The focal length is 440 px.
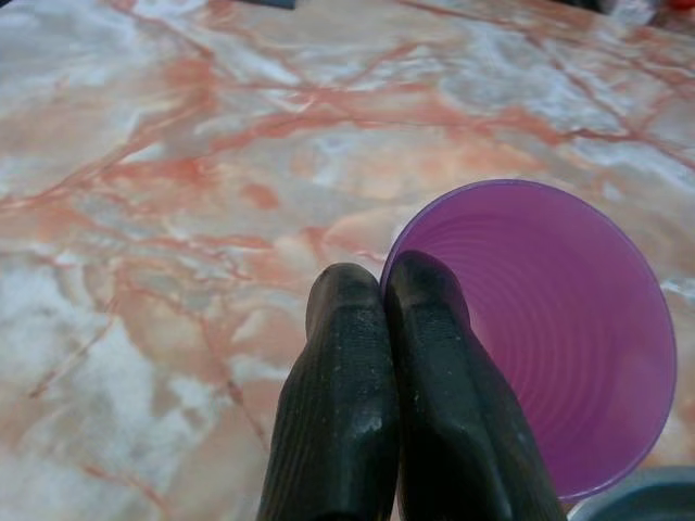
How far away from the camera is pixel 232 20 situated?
17.01 inches

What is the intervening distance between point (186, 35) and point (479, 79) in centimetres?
28.6

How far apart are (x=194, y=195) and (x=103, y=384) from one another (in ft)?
0.413

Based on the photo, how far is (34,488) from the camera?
0.166m

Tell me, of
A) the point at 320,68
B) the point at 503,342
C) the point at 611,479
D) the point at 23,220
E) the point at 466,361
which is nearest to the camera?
the point at 466,361

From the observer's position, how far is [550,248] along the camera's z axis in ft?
0.417

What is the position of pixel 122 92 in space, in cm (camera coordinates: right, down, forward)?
(-17.3, -12.6, 32.9)

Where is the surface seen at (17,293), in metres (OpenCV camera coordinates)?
(-0.164, 0.017, 0.214)

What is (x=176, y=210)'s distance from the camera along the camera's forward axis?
0.265 meters

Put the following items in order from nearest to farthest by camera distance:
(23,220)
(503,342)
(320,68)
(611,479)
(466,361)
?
(466,361) < (611,479) < (503,342) < (23,220) < (320,68)

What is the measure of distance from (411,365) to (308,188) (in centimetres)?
24.4

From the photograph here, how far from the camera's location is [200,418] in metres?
0.193

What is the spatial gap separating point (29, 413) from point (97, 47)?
31.0cm

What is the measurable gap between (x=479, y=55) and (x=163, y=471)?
48.6 cm

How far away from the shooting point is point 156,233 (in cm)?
25.1

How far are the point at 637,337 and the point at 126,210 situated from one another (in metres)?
0.259

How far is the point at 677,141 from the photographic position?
43.9 cm

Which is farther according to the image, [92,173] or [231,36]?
[231,36]

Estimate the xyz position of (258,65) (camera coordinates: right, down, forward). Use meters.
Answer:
(-0.081, -0.172, 0.387)

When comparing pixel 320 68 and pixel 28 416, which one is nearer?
pixel 28 416

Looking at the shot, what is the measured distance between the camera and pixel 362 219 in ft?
0.944

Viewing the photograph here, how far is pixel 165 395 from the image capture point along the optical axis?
0.196 m

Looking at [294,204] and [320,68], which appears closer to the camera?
[294,204]
